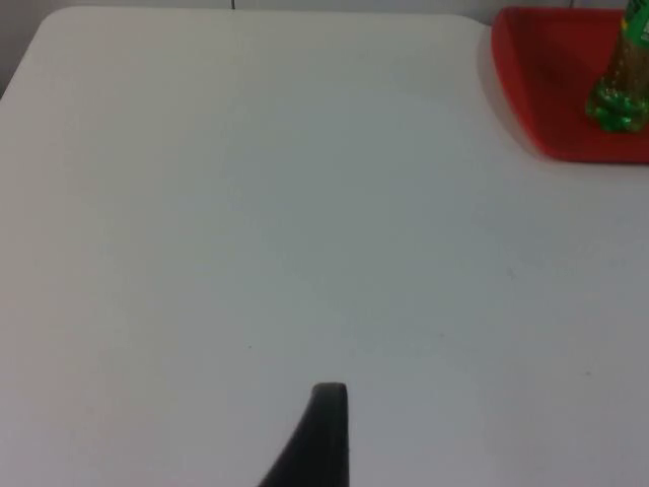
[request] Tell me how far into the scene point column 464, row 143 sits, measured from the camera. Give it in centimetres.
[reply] 60.3 cm
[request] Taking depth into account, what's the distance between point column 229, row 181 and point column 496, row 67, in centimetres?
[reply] 30.9 cm
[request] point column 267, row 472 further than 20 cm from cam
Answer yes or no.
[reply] yes
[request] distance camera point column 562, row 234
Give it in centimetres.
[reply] 53.1 cm
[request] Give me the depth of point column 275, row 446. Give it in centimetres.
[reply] 40.3 cm
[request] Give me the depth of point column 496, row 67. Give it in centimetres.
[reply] 65.5 cm
